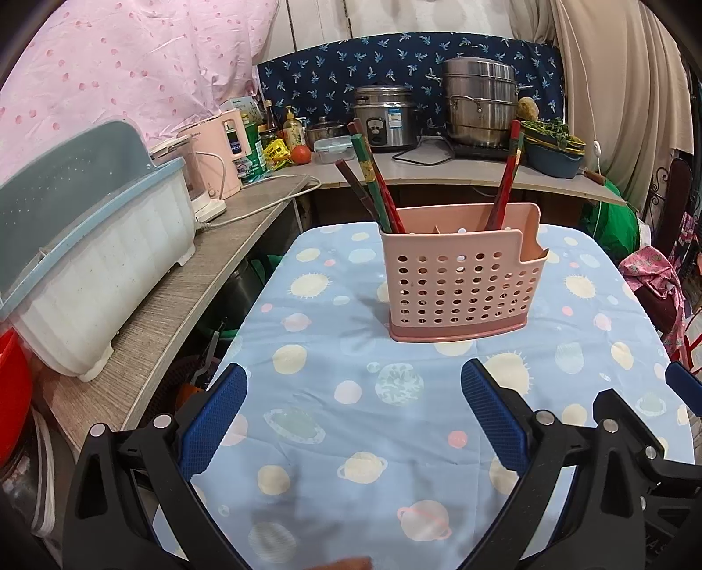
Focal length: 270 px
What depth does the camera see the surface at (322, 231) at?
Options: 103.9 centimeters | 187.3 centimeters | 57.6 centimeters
57.6 centimeters

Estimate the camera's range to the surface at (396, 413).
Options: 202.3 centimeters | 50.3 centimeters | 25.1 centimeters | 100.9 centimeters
25.1 centimeters

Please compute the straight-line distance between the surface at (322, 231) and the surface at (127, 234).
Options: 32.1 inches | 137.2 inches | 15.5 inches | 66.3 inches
15.5 inches

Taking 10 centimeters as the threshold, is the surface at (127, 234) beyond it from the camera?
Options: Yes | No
Yes

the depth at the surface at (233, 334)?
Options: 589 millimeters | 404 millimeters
589 millimeters

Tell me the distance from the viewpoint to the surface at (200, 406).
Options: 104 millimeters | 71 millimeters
71 millimeters

